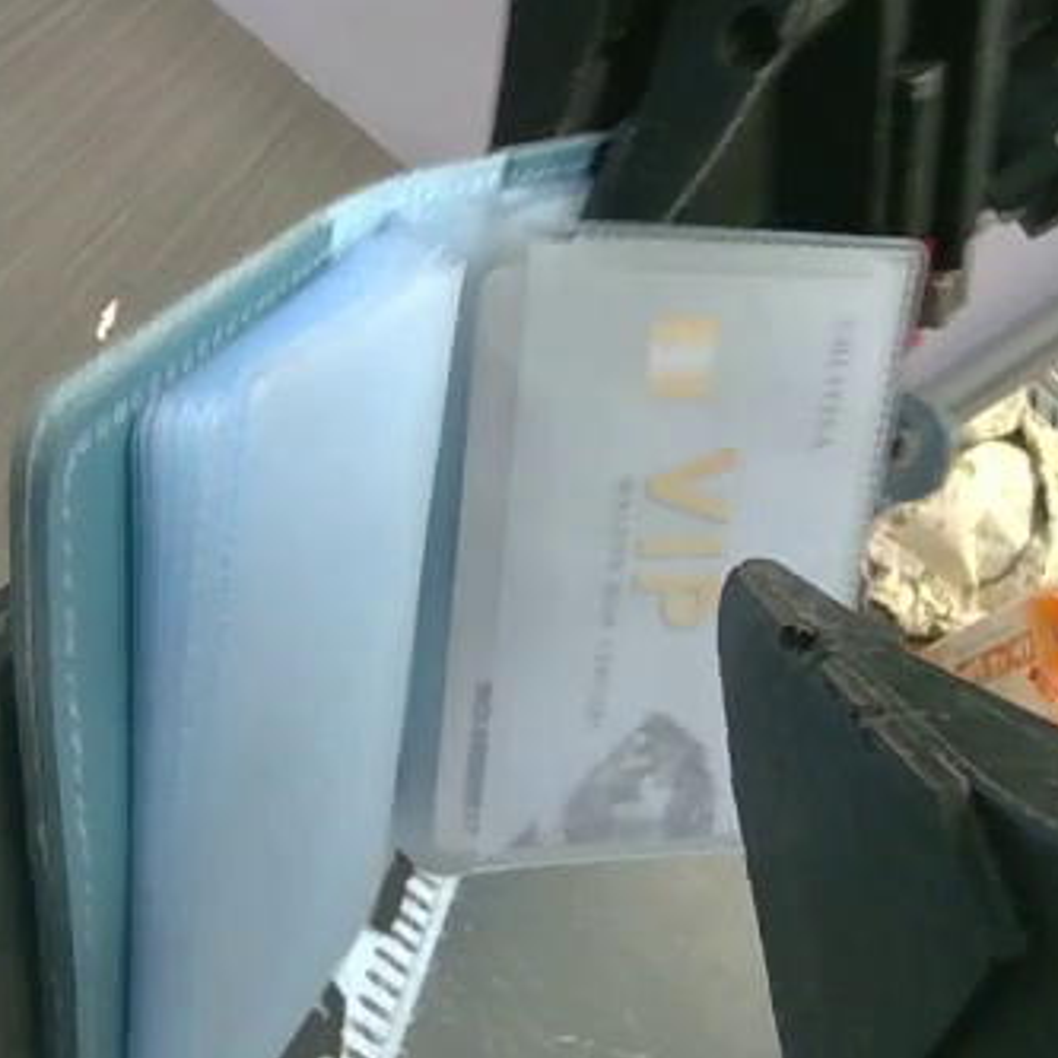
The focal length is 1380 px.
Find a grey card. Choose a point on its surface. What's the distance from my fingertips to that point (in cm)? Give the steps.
Where the fingertips would meet: at (417, 571), depth ≈ 14.9 cm
Grey card: at (668, 557), depth ≈ 18.1 cm
Forward = object depth - fingertip depth = 18.1 - 14.9 = 3.2 cm
Right of the fingertips ≈ 3.3 cm
Down from the fingertips ≈ 0.2 cm
Straight-line distance = √(forward² + right² + down²) = √(3.2² + 3.3² + 0.2²) = 4.6 cm
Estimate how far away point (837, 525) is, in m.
0.184
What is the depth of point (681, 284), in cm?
17.3
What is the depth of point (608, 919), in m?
0.675
